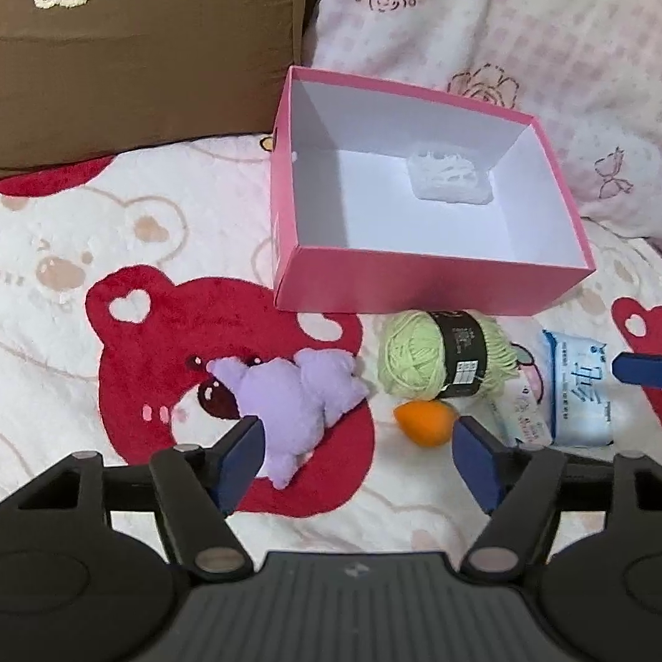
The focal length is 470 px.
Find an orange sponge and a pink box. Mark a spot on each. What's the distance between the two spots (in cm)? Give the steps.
Orange sponge: at (426, 422), depth ≈ 38.2 cm
Pink box: at (509, 267), depth ≈ 37.3 cm
Difference across the image ≈ 14.6 cm
Depth difference = 38.2 - 37.3 = 0.9 cm
Straight-line distance = sqrt(difference across the image^2 + depth difference^2) = sqrt(14.6^2 + 0.9^2) = 14.6 cm
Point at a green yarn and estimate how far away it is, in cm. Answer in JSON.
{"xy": [412, 349], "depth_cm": 36.5}
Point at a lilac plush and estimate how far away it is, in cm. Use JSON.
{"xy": [301, 397], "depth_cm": 35.0}
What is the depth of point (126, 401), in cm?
33.9
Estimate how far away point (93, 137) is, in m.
0.39
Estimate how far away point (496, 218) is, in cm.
53.7
